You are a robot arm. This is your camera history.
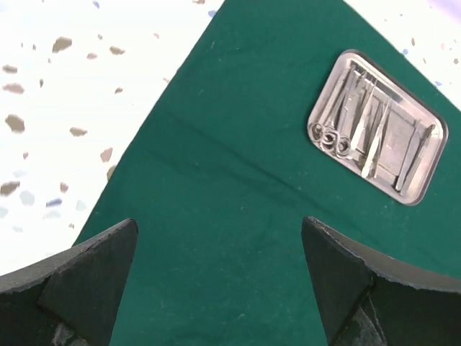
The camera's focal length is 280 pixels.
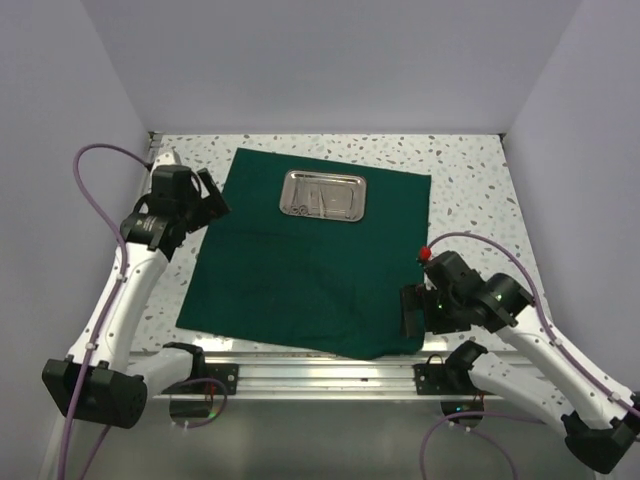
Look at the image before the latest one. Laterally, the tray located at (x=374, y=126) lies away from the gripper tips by two hundred thirty millimetres right.
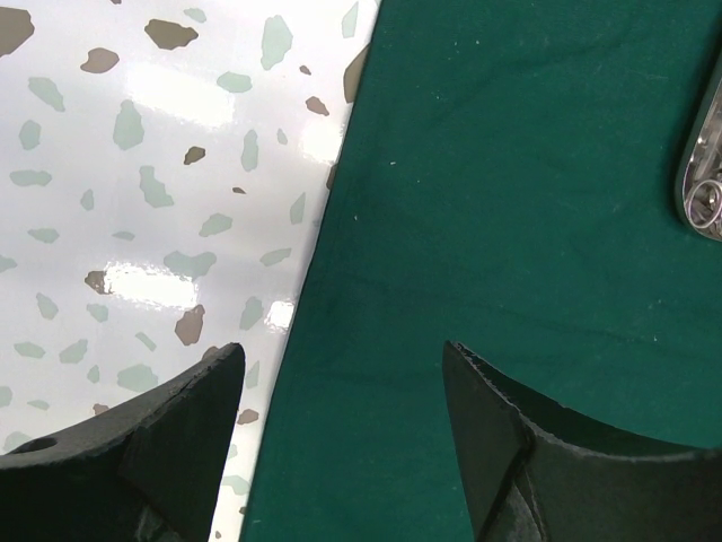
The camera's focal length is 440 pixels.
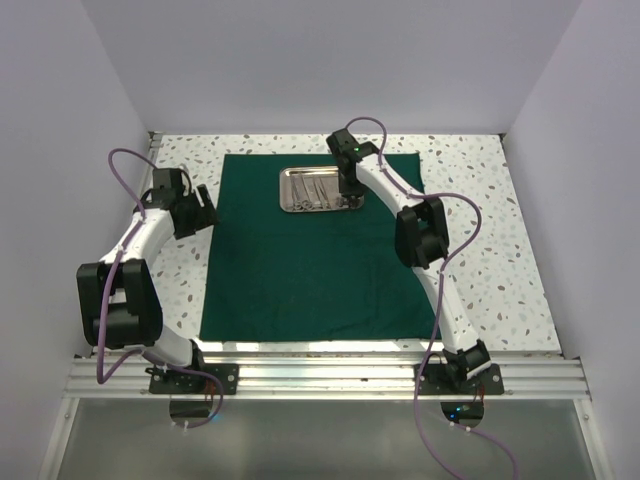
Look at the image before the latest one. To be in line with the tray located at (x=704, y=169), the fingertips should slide two hundred two millimetres right.
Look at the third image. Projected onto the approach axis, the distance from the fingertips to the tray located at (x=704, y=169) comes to one hundred twenty-nine millimetres.
